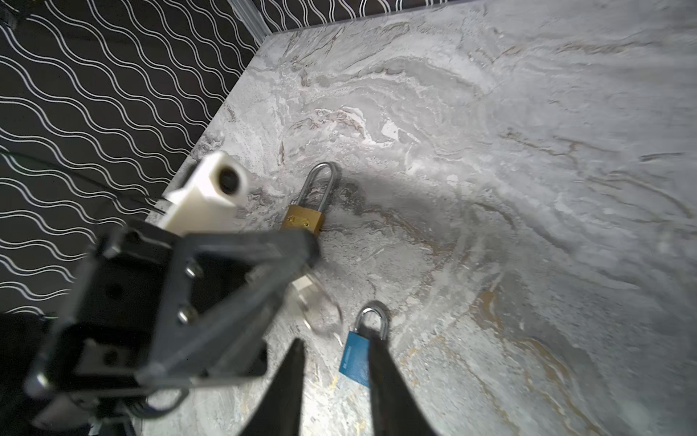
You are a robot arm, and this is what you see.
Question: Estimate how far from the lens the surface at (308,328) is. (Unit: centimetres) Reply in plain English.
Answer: I'd estimate 26.8 centimeters.

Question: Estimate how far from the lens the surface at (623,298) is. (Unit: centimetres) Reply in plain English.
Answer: I'd estimate 17.2 centimeters.

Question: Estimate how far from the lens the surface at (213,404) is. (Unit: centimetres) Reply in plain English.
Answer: I'd estimate 28.3 centimeters.

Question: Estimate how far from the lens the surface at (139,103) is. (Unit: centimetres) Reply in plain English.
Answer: I'd estimate 52.7 centimeters.

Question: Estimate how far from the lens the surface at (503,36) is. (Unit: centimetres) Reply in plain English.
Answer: I'd estimate 30.4 centimeters.

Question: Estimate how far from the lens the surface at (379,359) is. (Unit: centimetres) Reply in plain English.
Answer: I'd estimate 7.9 centimeters.

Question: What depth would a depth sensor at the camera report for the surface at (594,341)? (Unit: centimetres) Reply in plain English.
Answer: 17.0 centimeters or so.

